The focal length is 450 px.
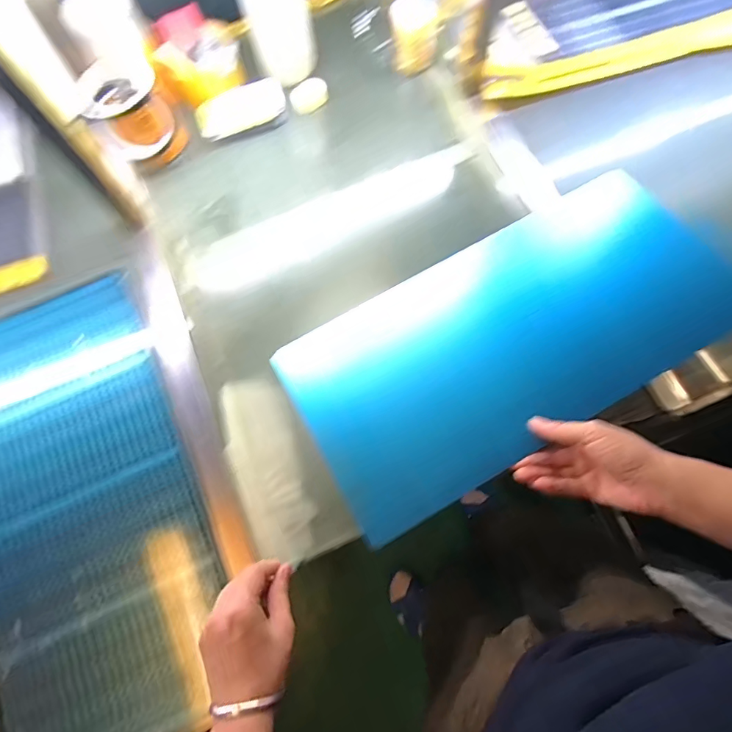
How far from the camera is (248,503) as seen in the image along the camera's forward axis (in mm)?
492

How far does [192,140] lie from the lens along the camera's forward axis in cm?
63.9

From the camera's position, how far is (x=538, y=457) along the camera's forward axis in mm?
437

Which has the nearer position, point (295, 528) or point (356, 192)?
point (295, 528)

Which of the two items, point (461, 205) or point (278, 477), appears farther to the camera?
point (461, 205)

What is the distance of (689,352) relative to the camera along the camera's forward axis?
0.619 metres

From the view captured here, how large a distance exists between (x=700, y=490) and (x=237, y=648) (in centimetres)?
38.6

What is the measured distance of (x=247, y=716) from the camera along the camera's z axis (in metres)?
0.339

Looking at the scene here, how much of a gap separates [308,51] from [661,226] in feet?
1.778

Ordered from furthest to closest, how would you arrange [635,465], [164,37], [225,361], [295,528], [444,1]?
1. [444,1]
2. [164,37]
3. [225,361]
4. [295,528]
5. [635,465]

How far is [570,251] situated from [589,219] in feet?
0.176

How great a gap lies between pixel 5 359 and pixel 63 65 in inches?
16.00

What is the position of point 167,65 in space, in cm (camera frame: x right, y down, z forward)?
(-26.8, -40.6, 60.0)

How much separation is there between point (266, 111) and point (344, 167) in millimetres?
132

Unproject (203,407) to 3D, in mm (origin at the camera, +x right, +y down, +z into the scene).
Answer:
(-190, 49, 521)

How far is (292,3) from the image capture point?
1.899 ft

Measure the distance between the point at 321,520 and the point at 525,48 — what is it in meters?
0.748

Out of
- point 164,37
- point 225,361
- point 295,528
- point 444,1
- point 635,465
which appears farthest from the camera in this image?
point 444,1

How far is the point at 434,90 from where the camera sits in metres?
0.662

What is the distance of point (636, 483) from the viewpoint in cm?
38.2

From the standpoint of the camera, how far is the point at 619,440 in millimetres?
384

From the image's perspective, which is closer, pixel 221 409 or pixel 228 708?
pixel 228 708

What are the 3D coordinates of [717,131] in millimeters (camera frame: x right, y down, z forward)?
(531, -353, 672)
